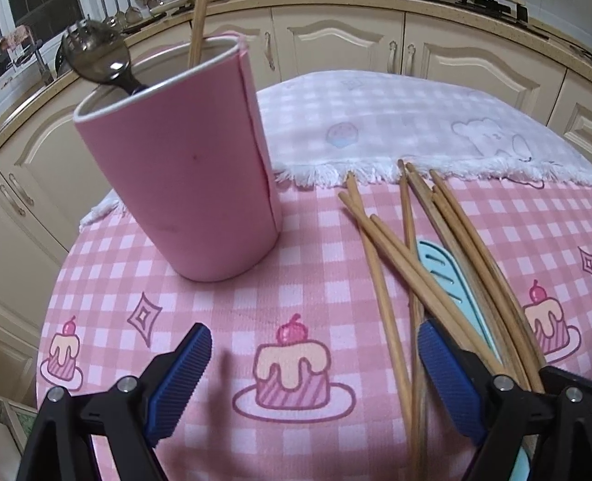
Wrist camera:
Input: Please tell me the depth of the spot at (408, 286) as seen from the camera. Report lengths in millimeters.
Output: Estimated at 136 mm.
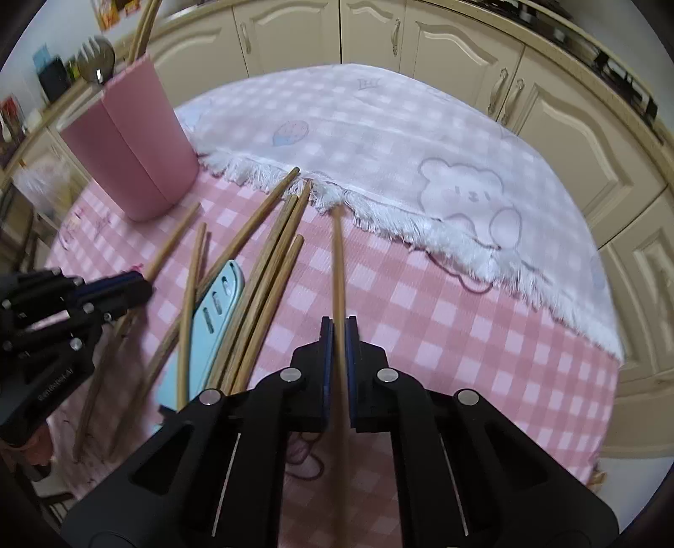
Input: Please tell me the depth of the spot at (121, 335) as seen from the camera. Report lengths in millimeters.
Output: Estimated at 124 mm.
